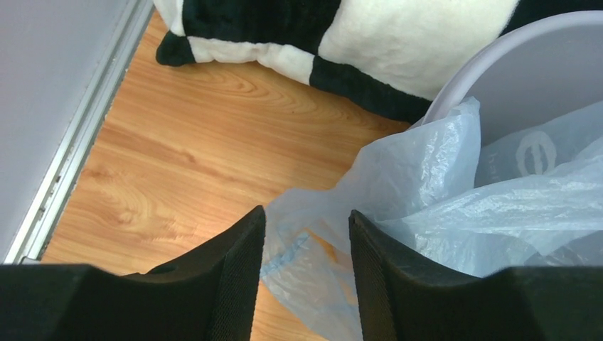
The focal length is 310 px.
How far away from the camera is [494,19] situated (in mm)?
260

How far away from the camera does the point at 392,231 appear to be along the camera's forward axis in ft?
0.399

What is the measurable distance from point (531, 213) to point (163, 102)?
39.1 centimetres

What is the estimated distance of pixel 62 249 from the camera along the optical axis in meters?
0.345

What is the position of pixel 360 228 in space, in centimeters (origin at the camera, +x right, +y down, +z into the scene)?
(2.0, 2.1, 11.6)

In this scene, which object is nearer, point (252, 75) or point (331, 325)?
point (331, 325)

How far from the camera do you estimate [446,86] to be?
146 mm

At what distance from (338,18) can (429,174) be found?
0.219 meters

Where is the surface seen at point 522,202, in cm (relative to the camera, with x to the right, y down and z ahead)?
(8.3, 1.1, 11.7)

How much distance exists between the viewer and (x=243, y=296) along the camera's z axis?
9.5 cm

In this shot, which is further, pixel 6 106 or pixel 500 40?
pixel 6 106

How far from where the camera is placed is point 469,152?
0.400 feet

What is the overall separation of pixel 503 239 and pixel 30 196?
504mm

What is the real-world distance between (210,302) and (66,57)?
440 mm

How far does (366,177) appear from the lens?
0.137m

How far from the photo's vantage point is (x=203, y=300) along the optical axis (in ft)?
0.193

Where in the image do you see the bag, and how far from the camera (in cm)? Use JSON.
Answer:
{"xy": [427, 178], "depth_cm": 12.0}

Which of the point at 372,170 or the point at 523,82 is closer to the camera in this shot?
the point at 372,170
